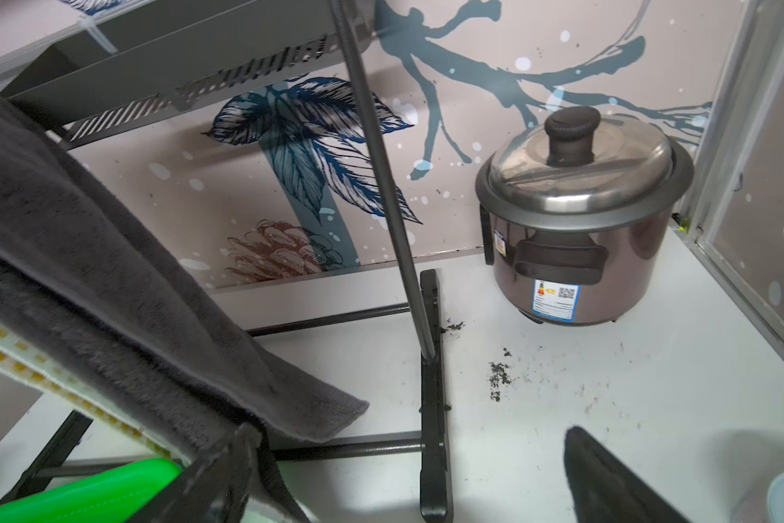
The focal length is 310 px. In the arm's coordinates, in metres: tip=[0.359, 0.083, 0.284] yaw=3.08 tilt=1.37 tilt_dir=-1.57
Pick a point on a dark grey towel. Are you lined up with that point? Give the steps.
Dark grey towel: at (74, 246)
Spot straight below the gripper: below the image
Gap right in the image ≈ -0.188 m
Gap up in the image ≈ 0.101 m
Image right, in the arm's axes = (cos(yaw), sin(yaw)) = (cos(3.08), sin(3.08)) = (-0.998, 0.062)
Image up, in the arm's axes = (-sin(yaw), cos(yaw)) = (-0.062, -0.998)
Move = gap right · image right + gap up · image up = -0.188 · (-0.998, 0.062) + 0.101 · (-0.062, -0.998) = (0.181, -0.112) m
New position = tip + move = (0.359, 0.083) + (0.181, -0.112) = (0.540, -0.029) m
Length of the move = √(0.181² + (-0.112)²) = 0.213 m
Lined up (within 0.02 m)? 0.213 ≥ 0.02, so no
